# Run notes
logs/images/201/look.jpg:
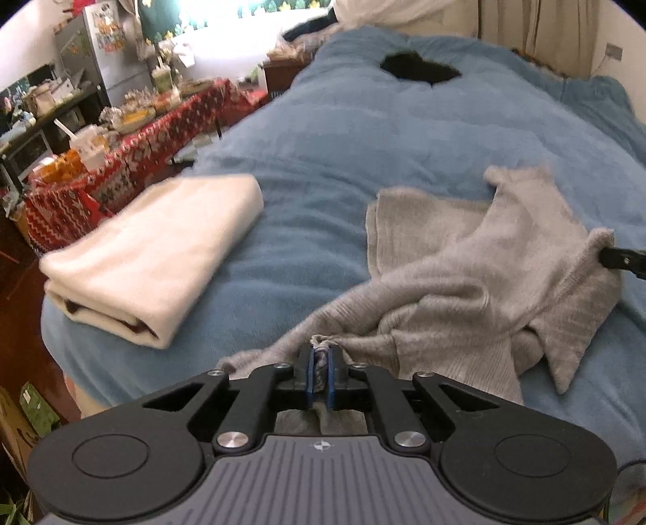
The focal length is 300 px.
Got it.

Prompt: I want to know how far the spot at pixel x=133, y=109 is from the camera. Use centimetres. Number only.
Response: 85.7

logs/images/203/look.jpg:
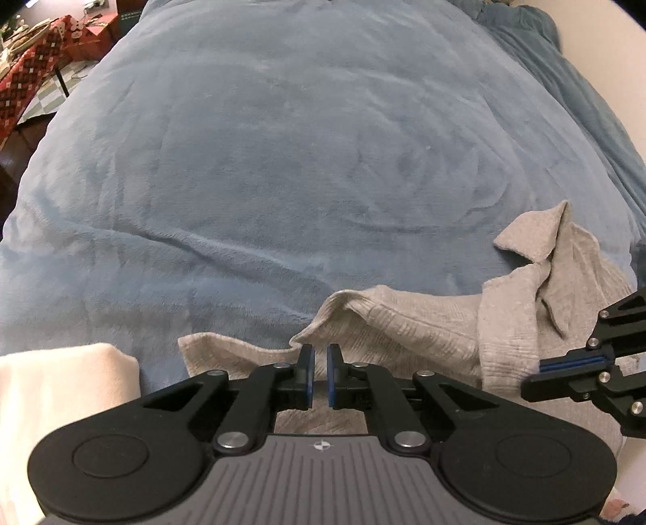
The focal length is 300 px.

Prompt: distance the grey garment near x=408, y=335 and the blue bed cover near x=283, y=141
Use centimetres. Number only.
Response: 21.6

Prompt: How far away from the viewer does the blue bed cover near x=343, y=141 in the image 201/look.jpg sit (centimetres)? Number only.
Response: 41.1

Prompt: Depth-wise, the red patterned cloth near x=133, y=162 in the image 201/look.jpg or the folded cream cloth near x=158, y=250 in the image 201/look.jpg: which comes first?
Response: folded cream cloth

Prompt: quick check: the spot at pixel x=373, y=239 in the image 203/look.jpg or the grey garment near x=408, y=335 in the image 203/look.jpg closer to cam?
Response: grey garment near x=408, y=335 in the image 203/look.jpg

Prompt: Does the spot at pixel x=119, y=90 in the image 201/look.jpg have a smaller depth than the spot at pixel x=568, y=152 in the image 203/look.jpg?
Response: Nope

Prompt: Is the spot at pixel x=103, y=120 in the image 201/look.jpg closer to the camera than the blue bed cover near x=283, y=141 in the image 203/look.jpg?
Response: Nope

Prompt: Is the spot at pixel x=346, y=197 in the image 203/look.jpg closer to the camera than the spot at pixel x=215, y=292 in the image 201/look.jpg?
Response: Nope

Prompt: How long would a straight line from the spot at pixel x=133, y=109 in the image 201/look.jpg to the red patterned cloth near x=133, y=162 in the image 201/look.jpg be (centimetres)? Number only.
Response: 33.7

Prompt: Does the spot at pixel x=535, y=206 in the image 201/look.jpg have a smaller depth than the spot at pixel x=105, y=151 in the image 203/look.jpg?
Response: Nope

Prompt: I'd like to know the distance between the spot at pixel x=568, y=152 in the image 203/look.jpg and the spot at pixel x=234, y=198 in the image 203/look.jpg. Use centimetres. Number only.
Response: 50.4

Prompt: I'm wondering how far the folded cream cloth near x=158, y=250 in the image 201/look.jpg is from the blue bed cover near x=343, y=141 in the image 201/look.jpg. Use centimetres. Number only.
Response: 31.8

